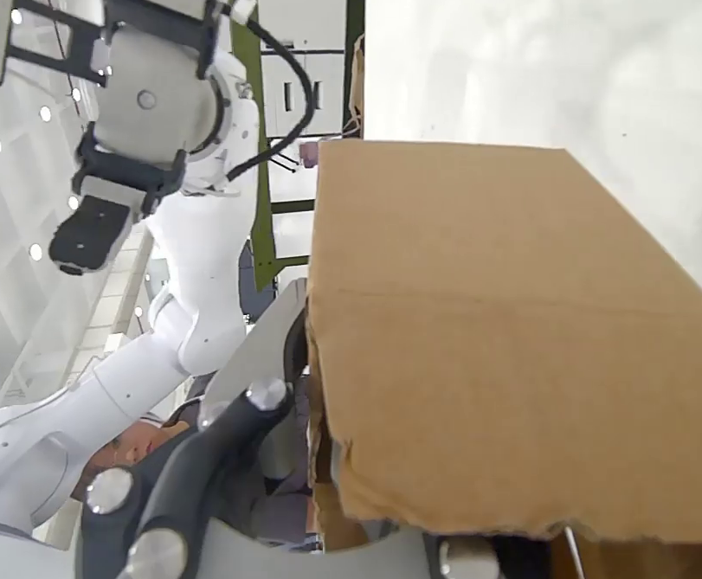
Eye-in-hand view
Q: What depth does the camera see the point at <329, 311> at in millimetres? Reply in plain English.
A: The camera depth at the point at <329, 311> is 75 millimeters.
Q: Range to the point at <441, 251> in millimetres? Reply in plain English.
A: The camera sees the point at <441, 251> at a depth of 90 millimeters.
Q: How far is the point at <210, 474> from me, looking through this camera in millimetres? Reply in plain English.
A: From the viewpoint of this photo, the point at <210, 474> is 70 millimeters away.
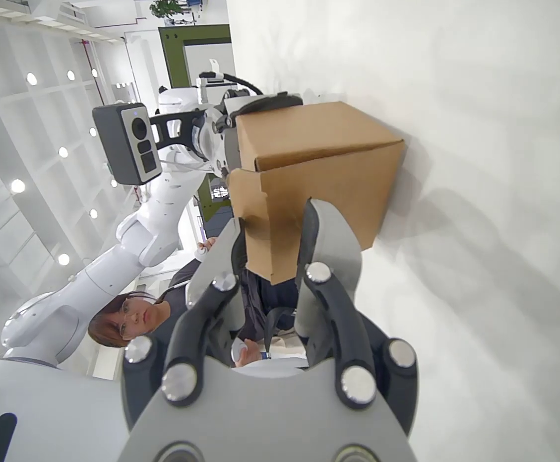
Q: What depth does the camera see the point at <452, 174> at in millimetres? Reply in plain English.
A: The camera depth at the point at <452, 174> is 107 millimeters.
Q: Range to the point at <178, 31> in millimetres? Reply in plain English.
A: The camera sees the point at <178, 31> at a depth of 636 millimeters.
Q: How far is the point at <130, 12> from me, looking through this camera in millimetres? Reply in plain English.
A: From the viewpoint of this photo, the point at <130, 12> is 4722 millimeters away.
